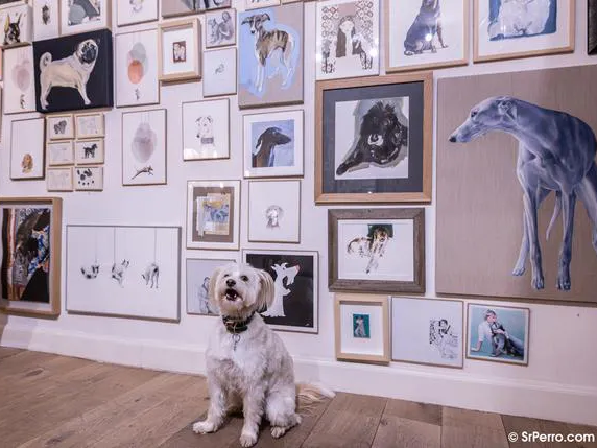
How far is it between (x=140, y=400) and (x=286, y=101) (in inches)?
65.7

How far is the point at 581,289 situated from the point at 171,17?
254 cm

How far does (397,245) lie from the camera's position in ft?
6.31

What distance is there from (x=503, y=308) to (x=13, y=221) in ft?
9.99

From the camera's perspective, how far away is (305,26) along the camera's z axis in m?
2.06

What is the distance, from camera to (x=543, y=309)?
68.7 inches

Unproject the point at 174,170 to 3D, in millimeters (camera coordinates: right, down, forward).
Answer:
(-727, -312, 2299)

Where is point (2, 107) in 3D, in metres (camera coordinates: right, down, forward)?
(-2.07, -0.82, 2.74)

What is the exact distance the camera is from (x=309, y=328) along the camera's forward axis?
2.05m

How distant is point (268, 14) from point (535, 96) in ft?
4.55

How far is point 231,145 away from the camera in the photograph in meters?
2.19

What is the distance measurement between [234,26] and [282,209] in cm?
106

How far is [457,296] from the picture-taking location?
1855 millimetres

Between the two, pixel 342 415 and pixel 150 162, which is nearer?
pixel 342 415

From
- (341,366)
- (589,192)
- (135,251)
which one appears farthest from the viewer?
(135,251)

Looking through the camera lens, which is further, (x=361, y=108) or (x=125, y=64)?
(x=125, y=64)

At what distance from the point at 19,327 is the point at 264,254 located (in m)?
1.90

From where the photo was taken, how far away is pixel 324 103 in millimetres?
2019

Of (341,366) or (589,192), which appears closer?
(589,192)

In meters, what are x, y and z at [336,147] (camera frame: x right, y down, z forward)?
(0.20, -0.39, 2.01)

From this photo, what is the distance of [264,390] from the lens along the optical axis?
5.21ft

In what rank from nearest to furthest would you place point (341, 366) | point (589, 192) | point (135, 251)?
point (589, 192) → point (341, 366) → point (135, 251)

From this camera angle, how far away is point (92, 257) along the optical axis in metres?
2.48
